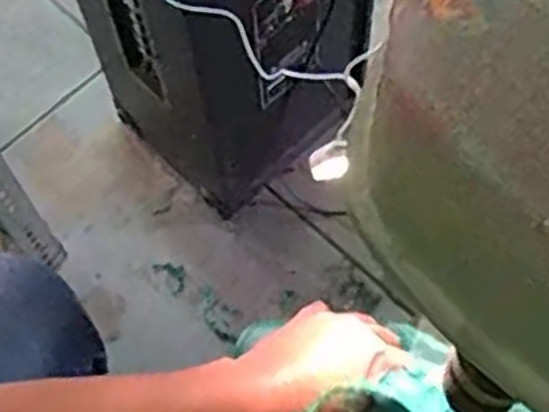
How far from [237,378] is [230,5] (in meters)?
0.373

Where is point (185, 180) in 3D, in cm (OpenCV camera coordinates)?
(-13.2, -4.2, 128.1)

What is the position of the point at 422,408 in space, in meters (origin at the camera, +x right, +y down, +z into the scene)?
(0.103, 0.138, 0.613)

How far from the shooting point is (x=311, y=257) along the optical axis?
120.9cm

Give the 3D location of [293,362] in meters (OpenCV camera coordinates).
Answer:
(0.014, 0.109, 0.627)

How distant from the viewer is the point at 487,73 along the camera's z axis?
171 millimetres

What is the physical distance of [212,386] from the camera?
0.581 meters

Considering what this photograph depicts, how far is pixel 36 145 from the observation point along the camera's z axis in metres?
1.333

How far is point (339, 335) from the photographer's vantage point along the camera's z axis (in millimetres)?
643

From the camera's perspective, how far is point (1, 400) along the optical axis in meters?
0.469

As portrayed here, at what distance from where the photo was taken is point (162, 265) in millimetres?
1223

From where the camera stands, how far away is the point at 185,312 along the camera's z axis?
120.1cm

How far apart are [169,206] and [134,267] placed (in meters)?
0.101

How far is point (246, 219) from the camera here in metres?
1.233
